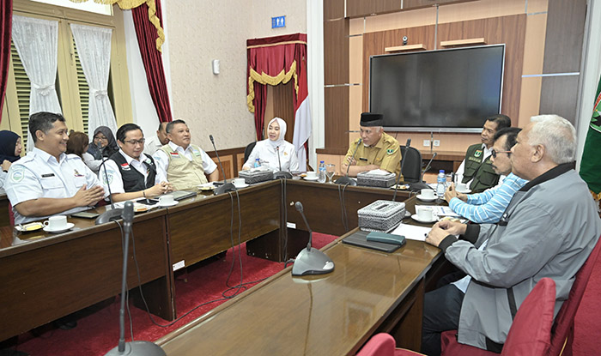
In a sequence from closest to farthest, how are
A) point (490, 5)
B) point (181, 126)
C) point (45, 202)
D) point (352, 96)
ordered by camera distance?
1. point (45, 202)
2. point (181, 126)
3. point (490, 5)
4. point (352, 96)

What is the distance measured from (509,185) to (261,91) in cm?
453

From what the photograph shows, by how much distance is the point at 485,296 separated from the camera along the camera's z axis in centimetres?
139

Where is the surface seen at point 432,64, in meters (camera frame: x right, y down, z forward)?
(1.61, -1.39, 4.61)

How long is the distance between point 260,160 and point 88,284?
7.51ft

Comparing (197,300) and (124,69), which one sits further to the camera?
(124,69)

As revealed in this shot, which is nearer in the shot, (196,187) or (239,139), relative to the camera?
(196,187)

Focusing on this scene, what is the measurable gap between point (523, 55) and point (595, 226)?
3.55 metres

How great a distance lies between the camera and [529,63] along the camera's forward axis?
4137 millimetres

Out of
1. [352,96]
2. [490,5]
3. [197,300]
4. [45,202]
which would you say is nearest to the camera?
[45,202]

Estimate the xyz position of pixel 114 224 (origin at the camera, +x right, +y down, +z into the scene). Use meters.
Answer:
(-0.99, 0.25, 2.01)

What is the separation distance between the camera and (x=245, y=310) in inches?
44.9

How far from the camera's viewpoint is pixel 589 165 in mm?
3557

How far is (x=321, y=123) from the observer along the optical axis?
18.0 ft

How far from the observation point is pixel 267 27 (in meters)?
5.73

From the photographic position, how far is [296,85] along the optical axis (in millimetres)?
5492

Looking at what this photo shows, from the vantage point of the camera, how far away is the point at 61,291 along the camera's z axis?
5.98 feet

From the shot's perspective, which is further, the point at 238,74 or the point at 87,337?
the point at 238,74

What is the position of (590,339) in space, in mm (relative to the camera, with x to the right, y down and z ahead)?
(1632, 909, 2117)

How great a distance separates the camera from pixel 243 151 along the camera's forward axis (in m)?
5.87

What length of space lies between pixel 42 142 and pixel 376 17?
414 cm

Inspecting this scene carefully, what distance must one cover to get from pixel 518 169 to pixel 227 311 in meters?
1.18

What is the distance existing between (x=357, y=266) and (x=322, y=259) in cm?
14
